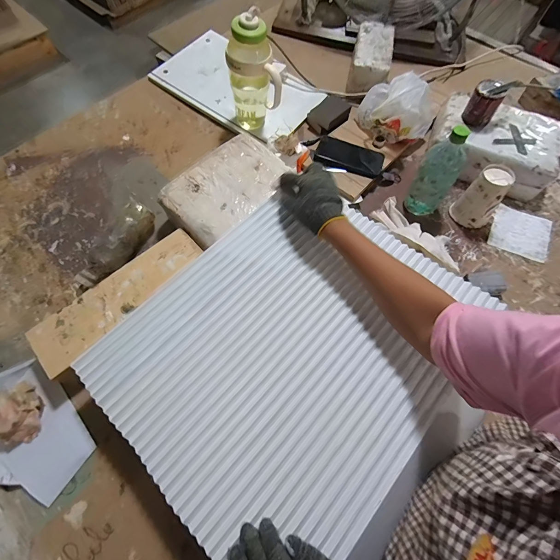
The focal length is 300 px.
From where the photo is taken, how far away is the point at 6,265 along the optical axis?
2.151ft

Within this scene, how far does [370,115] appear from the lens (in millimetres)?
761

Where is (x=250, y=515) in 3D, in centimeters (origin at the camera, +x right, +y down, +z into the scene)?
(-3.8, 30.3, 38.3)

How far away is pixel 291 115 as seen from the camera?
0.832m

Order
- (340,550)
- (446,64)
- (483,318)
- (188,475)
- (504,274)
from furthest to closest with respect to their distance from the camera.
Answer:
1. (446,64)
2. (504,274)
3. (188,475)
4. (340,550)
5. (483,318)

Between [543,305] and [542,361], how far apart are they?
1.573 ft

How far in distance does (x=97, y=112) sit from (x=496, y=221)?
106.4cm

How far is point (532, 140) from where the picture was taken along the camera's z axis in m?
0.677

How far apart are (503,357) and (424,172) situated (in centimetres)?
47.0

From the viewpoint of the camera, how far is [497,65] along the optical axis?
0.980 metres

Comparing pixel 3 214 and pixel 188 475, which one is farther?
pixel 3 214

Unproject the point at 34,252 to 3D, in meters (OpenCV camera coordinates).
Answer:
(-0.552, -0.062, 0.670)

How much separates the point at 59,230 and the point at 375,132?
81.6cm

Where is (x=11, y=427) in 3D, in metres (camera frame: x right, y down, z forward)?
(-0.439, 0.241, 0.487)

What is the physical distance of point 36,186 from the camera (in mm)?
726

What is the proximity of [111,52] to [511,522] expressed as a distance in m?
2.888

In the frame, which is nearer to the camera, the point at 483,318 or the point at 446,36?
the point at 483,318

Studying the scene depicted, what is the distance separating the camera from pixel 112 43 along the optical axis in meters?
2.044

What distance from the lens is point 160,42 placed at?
2050mm

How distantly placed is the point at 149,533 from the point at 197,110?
3.143 ft

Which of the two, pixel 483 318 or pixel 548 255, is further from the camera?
pixel 548 255

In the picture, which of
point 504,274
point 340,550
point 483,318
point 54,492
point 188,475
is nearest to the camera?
point 483,318

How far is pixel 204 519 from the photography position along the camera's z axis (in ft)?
1.272
